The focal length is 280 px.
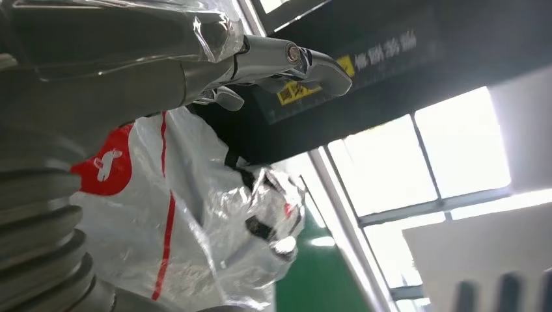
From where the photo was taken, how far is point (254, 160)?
41.0cm
